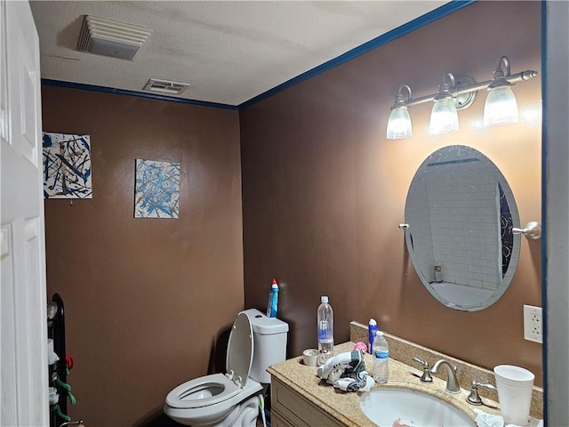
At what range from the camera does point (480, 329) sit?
4.95 ft

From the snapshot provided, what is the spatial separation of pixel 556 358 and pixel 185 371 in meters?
2.79

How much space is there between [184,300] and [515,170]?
2208 millimetres

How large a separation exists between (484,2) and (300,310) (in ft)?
5.91

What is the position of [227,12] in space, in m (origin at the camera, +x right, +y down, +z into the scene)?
(-0.23, -0.80, 1.61)

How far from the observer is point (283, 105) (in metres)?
2.58

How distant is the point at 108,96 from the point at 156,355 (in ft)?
5.68

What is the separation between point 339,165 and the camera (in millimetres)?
2162

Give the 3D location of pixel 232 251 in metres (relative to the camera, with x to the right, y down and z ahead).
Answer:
(-0.39, 0.28, 3.04)

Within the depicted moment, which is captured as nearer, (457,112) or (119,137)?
(457,112)

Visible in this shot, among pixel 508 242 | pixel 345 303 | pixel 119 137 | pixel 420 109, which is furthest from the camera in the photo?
pixel 119 137

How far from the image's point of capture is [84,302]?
251 centimetres

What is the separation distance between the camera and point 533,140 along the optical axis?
133 centimetres

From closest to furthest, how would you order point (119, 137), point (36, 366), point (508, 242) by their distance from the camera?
point (36, 366) < point (508, 242) < point (119, 137)

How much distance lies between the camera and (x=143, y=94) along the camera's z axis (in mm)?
2688

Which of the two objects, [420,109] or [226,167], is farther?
[226,167]

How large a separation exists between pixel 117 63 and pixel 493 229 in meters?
1.96

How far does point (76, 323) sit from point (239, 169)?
1495mm

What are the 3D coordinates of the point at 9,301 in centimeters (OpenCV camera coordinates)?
(-39, 12, 57)

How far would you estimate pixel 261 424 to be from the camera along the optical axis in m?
2.68

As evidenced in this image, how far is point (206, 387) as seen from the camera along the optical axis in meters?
2.56

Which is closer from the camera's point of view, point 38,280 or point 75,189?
point 38,280

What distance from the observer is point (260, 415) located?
8.89 ft
